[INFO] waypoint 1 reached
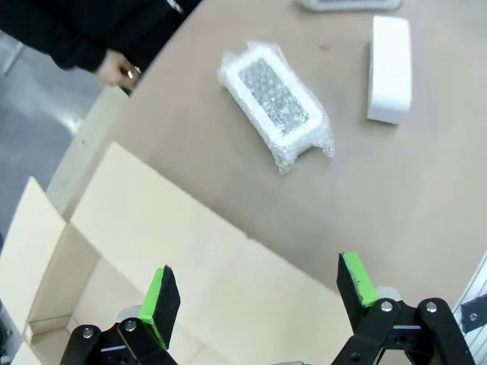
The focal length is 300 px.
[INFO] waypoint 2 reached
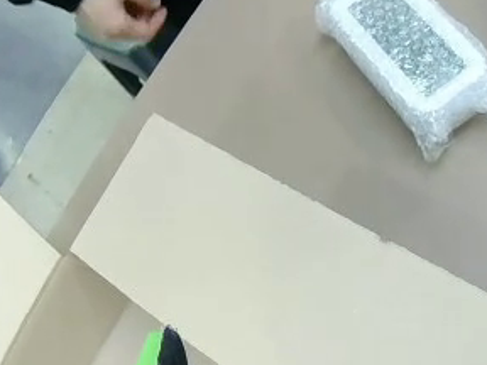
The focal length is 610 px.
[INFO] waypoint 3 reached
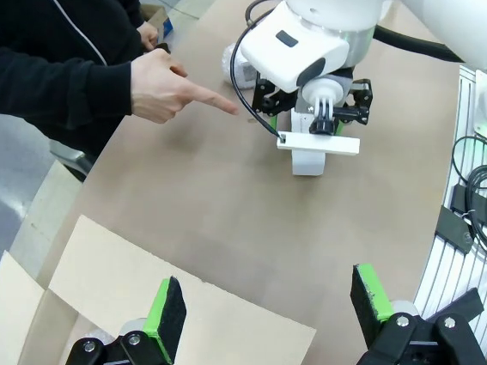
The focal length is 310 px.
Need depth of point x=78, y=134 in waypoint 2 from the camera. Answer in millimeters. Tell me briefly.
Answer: Around 1812 mm.
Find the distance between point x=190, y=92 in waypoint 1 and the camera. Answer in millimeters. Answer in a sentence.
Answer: I'd say 439 mm.
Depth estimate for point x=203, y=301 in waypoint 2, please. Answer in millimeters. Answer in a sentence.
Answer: The camera is 393 mm from point x=203, y=301 in waypoint 2.
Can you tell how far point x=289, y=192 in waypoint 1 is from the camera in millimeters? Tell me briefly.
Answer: Roughly 382 mm.
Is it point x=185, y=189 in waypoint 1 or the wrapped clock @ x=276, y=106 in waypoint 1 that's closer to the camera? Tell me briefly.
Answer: the wrapped clock @ x=276, y=106 in waypoint 1
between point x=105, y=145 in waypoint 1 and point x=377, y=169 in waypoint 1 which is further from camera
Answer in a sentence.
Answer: Point x=105, y=145 in waypoint 1 is more distant.
